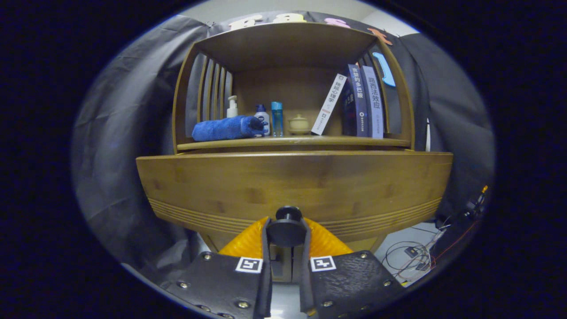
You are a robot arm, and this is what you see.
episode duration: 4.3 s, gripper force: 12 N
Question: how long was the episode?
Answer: 4.3 s

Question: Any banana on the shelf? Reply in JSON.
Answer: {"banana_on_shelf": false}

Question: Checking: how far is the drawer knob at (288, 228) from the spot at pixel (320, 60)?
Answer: 0.693 m

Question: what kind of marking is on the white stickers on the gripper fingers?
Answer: They have black-and-white square marker patterns, like fiducial tags.

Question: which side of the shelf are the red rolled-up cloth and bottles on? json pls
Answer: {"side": "left", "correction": "the rolled-up item is blue, not red"}

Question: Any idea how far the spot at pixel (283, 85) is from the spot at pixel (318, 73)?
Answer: 0.200 m

